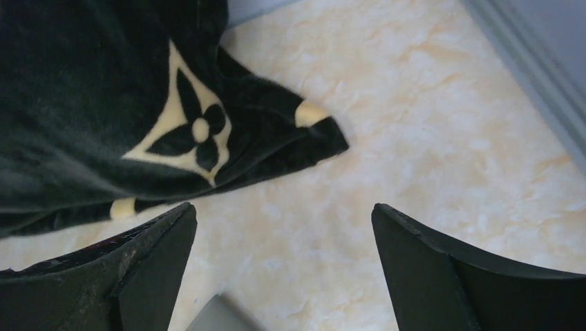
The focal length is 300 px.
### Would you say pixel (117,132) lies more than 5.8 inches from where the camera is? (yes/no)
Yes

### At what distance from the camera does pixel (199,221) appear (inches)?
13.7 inches

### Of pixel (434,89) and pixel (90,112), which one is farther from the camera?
Pixel (434,89)

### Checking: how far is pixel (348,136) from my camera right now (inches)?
13.4 inches

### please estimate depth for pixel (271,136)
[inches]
13.3 inches

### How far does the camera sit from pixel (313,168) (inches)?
13.3 inches

